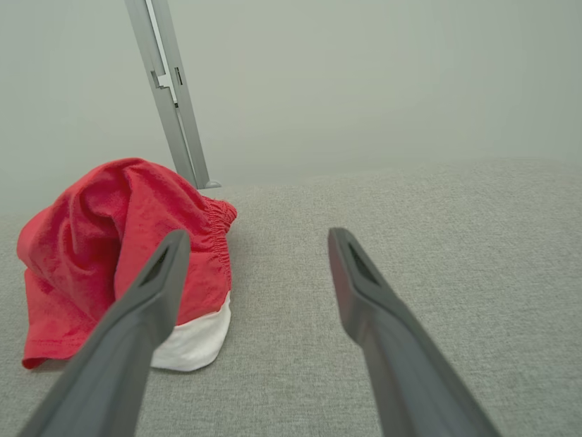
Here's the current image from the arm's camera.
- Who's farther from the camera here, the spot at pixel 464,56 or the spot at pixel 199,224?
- the spot at pixel 464,56
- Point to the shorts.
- 112,256
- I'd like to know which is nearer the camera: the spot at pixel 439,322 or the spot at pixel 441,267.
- the spot at pixel 439,322
